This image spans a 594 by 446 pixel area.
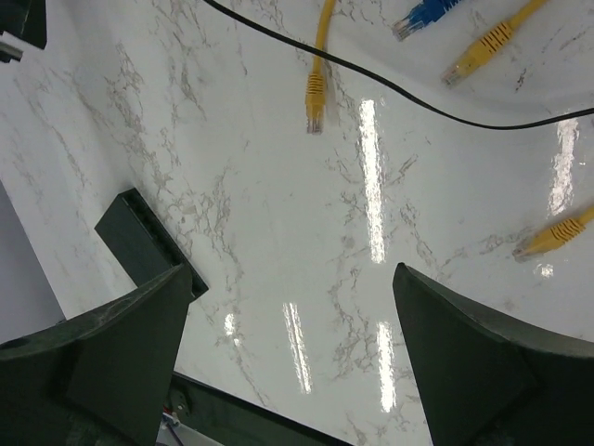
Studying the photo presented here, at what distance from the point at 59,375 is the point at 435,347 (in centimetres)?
9.4

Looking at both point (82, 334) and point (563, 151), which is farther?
point (563, 151)

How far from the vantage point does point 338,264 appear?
1.121ft

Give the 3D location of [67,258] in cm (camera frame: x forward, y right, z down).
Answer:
(63.7, -40.4, 6.2)

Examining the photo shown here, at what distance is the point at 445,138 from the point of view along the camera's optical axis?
0.251 m

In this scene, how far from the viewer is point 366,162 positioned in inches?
11.29

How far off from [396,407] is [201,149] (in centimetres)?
33.7

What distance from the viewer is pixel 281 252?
372mm

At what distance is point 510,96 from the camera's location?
0.222 meters

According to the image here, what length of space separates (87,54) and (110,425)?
434mm

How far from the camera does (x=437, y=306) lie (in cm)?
10.4

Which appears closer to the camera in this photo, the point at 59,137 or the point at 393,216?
the point at 393,216

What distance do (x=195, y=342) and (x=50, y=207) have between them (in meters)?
0.330

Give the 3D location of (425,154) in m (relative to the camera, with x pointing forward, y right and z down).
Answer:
(0.262, 0.094, -0.050)

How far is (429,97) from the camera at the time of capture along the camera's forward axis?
0.803 feet

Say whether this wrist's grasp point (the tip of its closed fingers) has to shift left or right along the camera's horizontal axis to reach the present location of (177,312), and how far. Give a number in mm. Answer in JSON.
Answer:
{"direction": "left", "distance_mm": 41}

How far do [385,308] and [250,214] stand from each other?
0.528ft

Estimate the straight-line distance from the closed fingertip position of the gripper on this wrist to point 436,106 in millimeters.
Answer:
170

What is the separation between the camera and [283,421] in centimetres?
49.9

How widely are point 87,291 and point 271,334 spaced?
409 millimetres

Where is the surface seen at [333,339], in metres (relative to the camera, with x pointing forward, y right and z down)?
(0.385, 0.041, 0.123)

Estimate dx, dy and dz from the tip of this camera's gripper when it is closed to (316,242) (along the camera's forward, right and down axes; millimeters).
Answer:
(195, 22, -4)

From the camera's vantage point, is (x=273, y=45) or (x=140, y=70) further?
(x=140, y=70)

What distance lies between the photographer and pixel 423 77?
0.794 ft

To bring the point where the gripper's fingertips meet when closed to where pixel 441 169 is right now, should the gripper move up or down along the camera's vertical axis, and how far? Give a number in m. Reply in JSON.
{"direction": "up", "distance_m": 0.060}

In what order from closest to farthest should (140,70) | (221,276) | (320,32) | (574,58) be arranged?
(574,58) → (320,32) → (140,70) → (221,276)

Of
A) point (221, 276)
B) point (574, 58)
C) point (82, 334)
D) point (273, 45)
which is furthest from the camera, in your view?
point (221, 276)
